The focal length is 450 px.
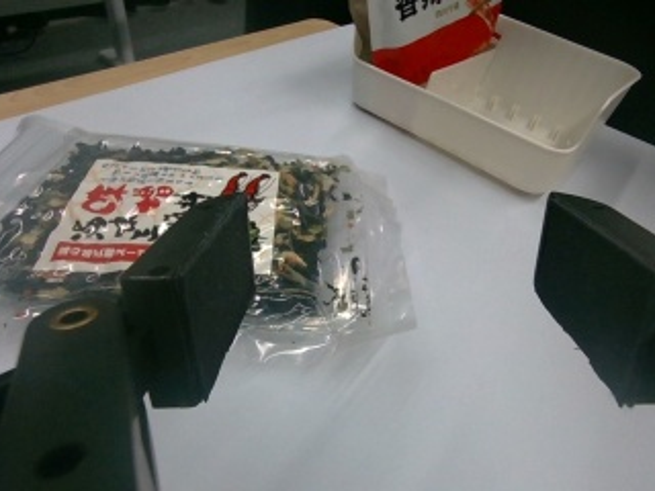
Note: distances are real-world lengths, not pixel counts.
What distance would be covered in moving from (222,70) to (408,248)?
291 mm

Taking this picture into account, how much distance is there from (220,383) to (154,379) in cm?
15.2

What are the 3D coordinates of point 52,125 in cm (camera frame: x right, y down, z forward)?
(-19.9, -8.7, 34.0)

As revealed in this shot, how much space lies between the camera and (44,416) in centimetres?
5.7

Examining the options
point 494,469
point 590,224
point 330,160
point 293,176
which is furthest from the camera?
point 330,160

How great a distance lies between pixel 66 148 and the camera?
32.1 cm

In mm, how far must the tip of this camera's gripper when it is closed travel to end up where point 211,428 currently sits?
149

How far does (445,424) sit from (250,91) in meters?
0.354

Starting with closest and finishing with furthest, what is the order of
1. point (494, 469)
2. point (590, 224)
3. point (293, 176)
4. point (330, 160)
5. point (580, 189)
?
1. point (590, 224)
2. point (494, 469)
3. point (293, 176)
4. point (330, 160)
5. point (580, 189)

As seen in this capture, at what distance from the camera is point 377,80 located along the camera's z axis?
1.317ft

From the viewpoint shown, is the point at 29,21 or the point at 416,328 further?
the point at 29,21

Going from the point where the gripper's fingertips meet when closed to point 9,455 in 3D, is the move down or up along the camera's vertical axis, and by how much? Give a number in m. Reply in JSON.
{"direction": "down", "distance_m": 0.028}

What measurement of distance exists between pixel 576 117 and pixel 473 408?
0.335 m

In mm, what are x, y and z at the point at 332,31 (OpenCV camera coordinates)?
(8, -288, 597)

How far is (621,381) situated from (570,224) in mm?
33

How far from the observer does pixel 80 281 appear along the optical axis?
236mm

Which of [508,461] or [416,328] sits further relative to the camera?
[416,328]

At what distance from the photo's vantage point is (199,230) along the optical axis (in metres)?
0.090

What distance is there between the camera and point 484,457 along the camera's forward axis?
8.22 inches

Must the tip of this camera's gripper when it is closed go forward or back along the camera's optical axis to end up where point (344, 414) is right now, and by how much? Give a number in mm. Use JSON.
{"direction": "forward", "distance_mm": 111}

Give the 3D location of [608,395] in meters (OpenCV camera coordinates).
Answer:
(0.162, 0.087, 0.240)

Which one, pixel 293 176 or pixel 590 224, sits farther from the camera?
pixel 293 176

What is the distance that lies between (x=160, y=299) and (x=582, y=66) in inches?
18.02

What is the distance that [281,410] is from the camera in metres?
0.217

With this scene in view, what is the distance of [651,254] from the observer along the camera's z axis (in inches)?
2.89

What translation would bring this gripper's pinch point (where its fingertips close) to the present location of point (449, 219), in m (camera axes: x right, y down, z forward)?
(0.079, -0.015, 0.229)

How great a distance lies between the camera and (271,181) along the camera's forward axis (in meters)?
0.305
